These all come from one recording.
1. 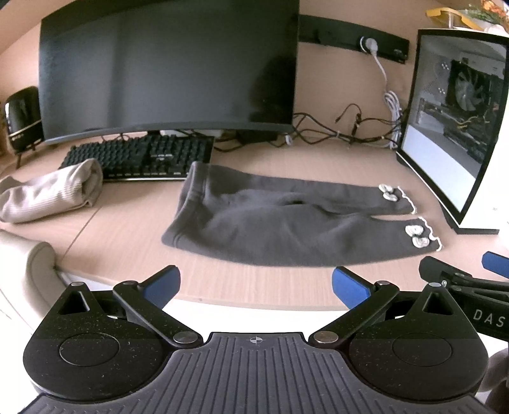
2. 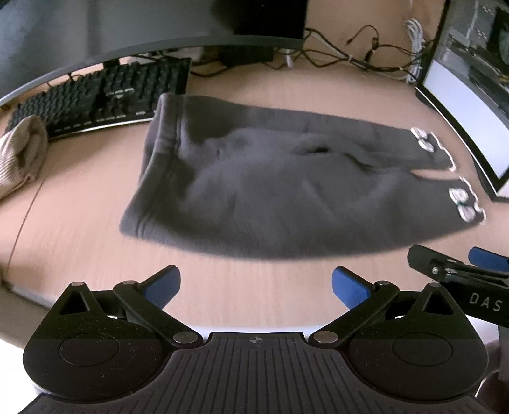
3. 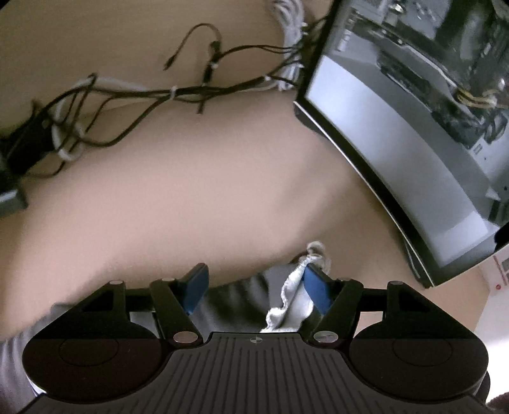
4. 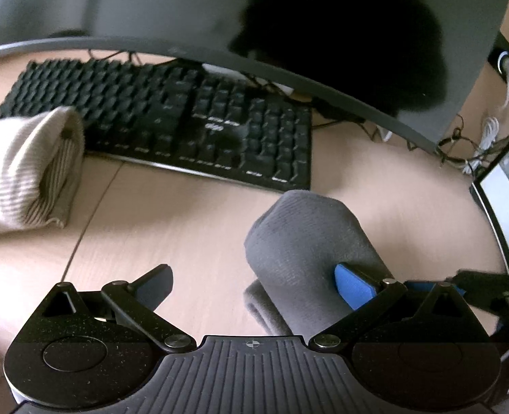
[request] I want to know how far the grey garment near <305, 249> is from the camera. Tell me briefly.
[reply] Maybe 146mm.
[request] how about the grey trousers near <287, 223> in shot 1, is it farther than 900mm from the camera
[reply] nope
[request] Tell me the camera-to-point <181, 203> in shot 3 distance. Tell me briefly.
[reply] Around 234mm.
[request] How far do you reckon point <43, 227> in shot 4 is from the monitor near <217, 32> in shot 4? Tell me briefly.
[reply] Best guess: 250mm.
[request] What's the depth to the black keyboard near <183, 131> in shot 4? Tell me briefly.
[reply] 243mm or so.
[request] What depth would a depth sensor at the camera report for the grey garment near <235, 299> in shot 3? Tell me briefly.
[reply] About 187mm.
